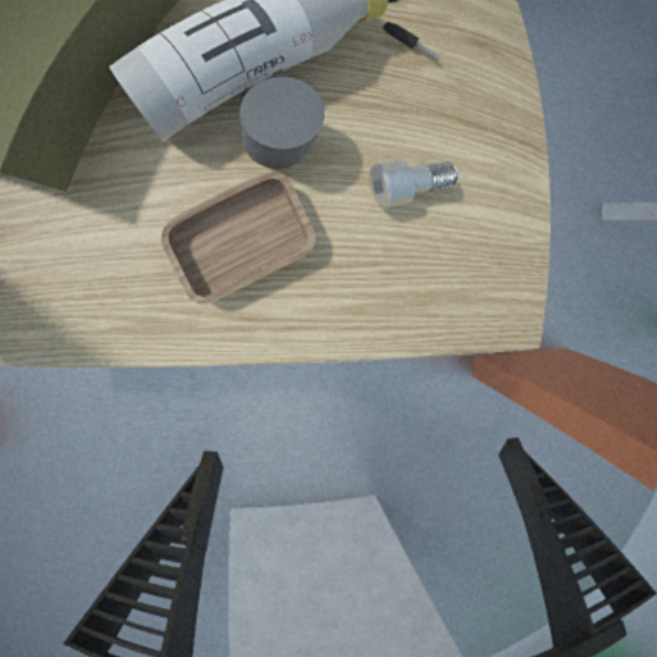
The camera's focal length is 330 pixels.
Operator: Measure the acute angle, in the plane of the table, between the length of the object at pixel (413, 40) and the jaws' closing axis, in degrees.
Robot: 29 deg
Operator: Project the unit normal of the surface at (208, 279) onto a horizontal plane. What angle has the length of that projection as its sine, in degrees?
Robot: 0 deg
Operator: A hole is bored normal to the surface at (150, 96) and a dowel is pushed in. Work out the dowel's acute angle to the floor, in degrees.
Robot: 54 deg
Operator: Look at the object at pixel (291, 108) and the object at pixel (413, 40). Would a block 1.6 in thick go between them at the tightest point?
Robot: yes
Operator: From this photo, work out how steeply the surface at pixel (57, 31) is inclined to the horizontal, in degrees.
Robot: 0 deg
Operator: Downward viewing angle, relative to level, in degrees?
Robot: 73 deg
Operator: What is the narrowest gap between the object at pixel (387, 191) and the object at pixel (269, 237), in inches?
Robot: 1.6 in
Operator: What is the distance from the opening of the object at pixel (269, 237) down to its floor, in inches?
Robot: 0.5 in
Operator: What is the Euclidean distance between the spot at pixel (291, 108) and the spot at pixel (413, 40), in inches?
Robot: 4.4 in
